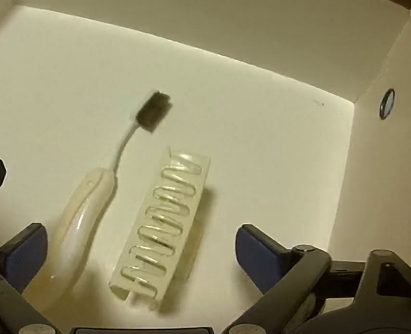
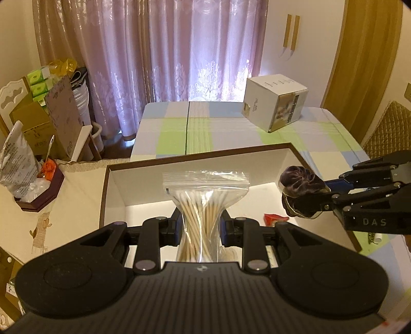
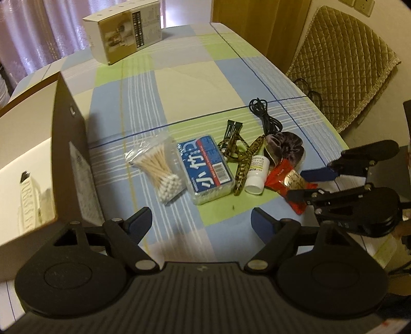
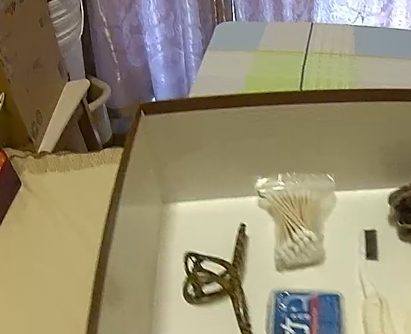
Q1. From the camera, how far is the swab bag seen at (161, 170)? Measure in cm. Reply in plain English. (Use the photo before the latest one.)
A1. It's roughly 24.0 cm from the lens.

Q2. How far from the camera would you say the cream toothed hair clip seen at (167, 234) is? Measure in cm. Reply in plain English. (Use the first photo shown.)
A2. 18.4 cm, roughly.

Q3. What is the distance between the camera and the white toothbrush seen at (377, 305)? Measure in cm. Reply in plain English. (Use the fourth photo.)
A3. Its depth is about 32.7 cm.

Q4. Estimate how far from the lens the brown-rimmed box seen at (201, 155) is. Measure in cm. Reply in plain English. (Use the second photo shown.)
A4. 32.0 cm from the camera.

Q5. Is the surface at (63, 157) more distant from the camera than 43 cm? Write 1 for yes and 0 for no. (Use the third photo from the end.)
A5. 1

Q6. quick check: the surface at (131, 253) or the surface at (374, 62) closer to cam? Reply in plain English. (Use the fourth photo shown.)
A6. The surface at (131, 253) is the nearer one.

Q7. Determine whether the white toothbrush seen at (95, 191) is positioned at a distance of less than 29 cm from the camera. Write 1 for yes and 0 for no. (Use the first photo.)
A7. 1

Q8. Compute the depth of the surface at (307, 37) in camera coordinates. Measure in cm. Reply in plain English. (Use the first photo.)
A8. Somewhere near 23.6 cm.

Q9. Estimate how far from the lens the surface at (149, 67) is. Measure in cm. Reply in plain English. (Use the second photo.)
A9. Its depth is about 128.1 cm.

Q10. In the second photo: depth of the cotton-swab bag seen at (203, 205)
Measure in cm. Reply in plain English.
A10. Estimated at 13.7 cm.

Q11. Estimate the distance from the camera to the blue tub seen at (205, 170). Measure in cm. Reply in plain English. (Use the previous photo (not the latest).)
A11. It's roughly 23.5 cm from the lens.

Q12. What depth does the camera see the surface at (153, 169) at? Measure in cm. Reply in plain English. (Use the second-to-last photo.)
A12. It's 24.0 cm away.

